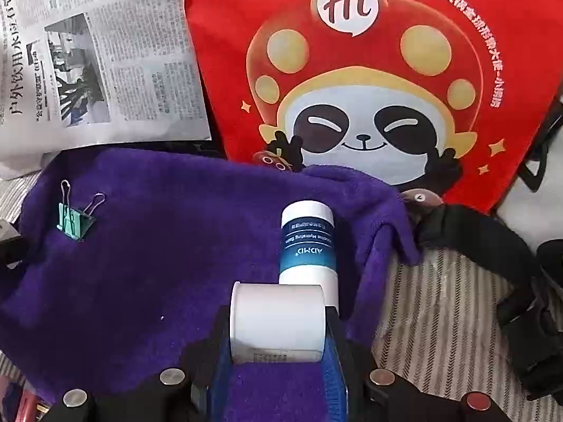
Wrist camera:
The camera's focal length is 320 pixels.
If the image were mistakenly rotated a full 360 degrees, which side of centre would the red panda-print bag at pixel column 391, row 28 land on, left or right?

Right.

Suppose the image were accidentally flipped top-to-bottom. On which side of centre would the red panda-print bag at pixel column 391, row 28 then be, right or left?

Right.

